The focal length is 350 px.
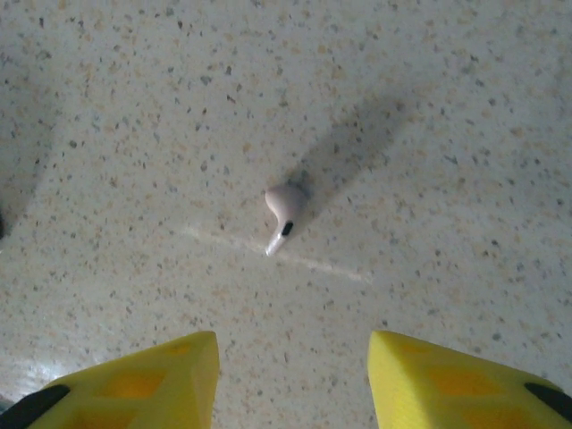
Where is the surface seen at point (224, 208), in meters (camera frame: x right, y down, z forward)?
(-0.027, -0.004, 0.152)

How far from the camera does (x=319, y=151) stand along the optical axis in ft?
0.445

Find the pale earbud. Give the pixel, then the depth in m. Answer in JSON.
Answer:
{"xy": [284, 210], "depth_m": 0.139}

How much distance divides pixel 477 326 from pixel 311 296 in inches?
2.83

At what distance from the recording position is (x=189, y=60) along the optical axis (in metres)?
0.133

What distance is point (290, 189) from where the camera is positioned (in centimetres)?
14.1

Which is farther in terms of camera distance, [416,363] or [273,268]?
[273,268]

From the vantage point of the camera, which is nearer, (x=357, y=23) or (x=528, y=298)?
(x=357, y=23)

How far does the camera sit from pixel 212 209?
153 millimetres

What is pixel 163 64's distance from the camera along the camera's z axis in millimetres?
136

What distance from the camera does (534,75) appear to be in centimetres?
11.4

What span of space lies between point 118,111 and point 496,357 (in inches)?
7.63

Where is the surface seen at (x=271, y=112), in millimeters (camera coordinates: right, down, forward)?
(-6, -41, 134)

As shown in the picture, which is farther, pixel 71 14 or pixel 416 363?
pixel 71 14

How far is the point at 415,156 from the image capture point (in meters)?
0.129

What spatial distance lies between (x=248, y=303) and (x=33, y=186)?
0.388 feet

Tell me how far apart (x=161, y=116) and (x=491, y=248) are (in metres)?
0.142

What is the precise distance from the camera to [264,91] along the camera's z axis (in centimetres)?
13.2
